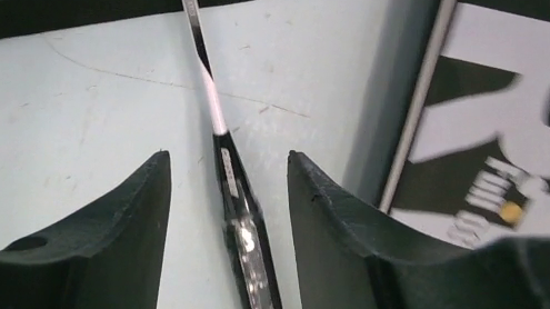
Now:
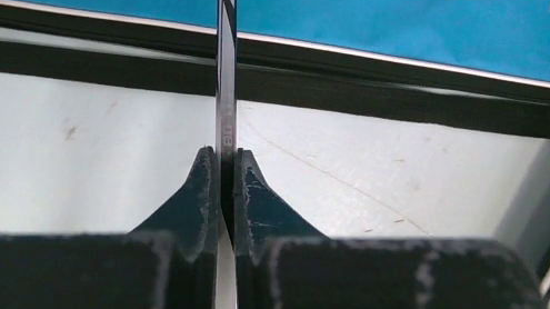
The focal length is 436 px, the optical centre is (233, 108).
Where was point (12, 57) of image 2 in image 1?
out of view
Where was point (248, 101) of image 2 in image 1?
[55, 31]
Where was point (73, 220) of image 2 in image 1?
out of view
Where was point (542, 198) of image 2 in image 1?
[397, 42]
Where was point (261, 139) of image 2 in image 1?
[87, 70]
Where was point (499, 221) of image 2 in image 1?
[363, 78]
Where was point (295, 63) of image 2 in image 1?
out of view
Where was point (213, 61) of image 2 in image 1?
out of view
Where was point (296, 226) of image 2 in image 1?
on the gripper
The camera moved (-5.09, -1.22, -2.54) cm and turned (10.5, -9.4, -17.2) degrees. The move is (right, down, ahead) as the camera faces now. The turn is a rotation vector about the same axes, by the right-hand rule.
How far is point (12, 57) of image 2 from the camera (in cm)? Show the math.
In image 1: out of view, so can't triangulate
Estimated depth ≈ 25.3 cm
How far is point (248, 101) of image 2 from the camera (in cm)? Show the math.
In image 1: (55, 31)
Lens distortion: small
Corrected for the turn = (55, 31) rotated by (-10.5, 9.4, 17.2) degrees = (153, 77)
Parallax in x = 153 - 248 = -95 px
Pixels from centre = 153 - 233 = -80 px
Depth = (focal length × move right - pixels from centre × move ahead) / parallax = (436 × (-5.09) - (-80) × (-2.54)) / (-95) = (-2219.24 - 203.2) / (-95) = -2422.44 / (-95) = 25.5 cm
